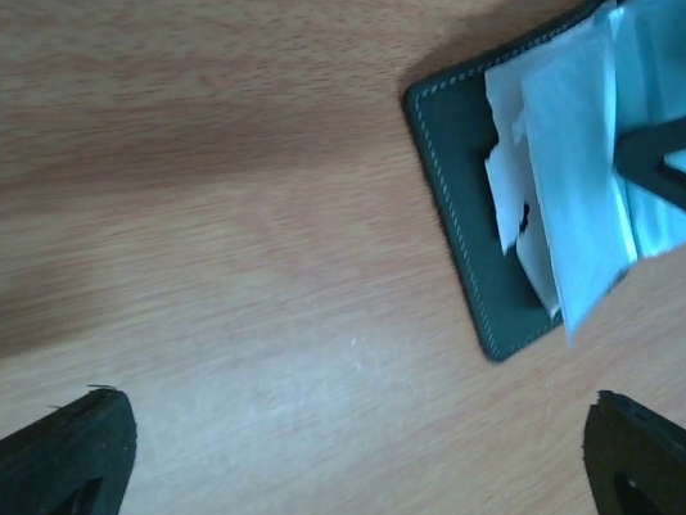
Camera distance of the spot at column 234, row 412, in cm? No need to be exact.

Maybe 14 centimetres.

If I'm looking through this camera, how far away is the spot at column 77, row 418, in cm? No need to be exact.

Estimated at 8 centimetres.

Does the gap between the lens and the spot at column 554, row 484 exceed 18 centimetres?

yes

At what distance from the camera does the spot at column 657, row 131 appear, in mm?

Looks like 160 millimetres.

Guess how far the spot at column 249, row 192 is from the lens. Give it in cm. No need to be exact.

The depth is 13 centimetres.

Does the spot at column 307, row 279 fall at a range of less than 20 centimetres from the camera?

yes

